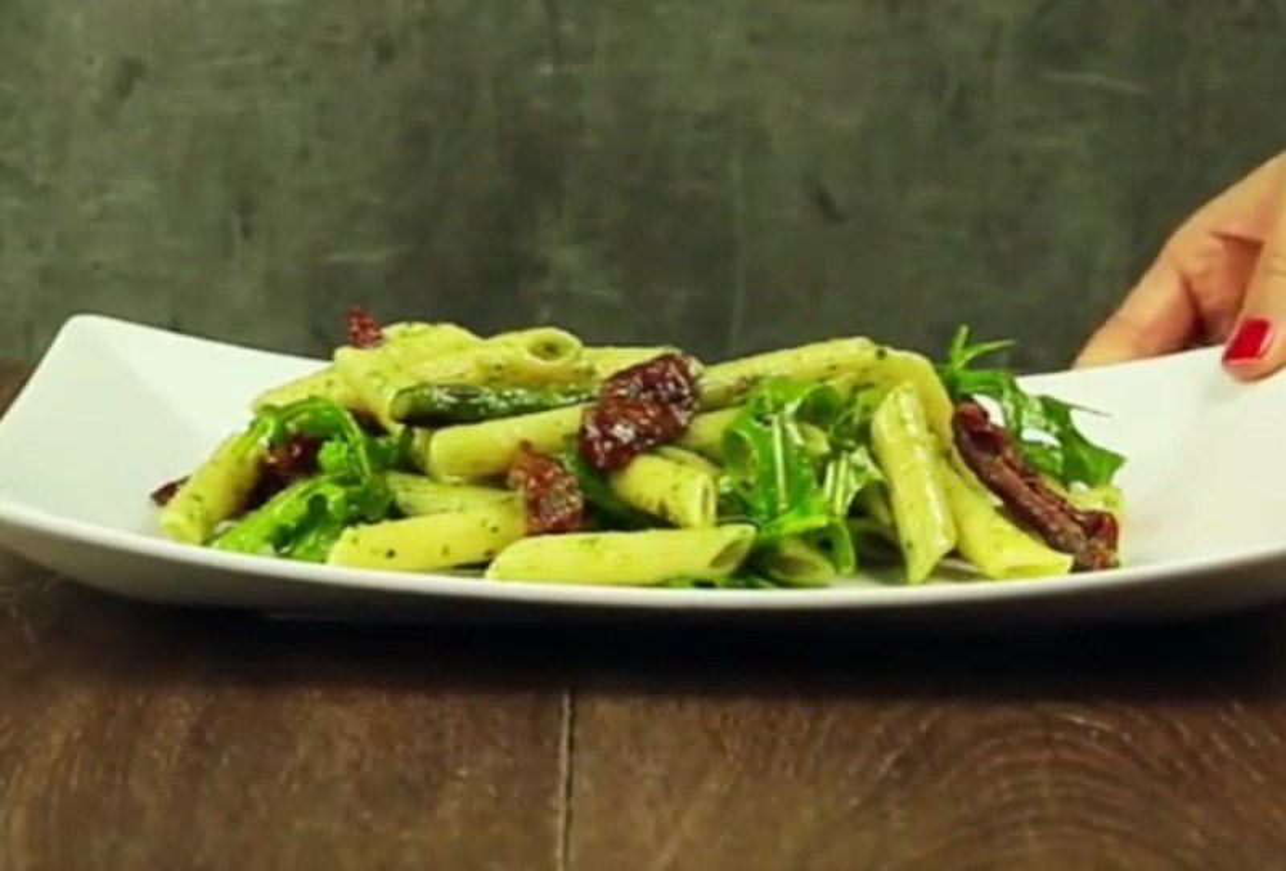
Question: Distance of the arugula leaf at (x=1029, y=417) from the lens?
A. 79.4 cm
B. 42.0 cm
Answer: A

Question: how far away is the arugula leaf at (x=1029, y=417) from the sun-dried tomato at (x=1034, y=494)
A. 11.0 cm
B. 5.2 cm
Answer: B

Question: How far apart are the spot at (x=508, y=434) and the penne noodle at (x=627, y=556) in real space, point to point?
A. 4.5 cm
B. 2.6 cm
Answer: A

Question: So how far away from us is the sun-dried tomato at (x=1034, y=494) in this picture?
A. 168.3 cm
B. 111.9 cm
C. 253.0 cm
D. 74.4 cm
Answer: D

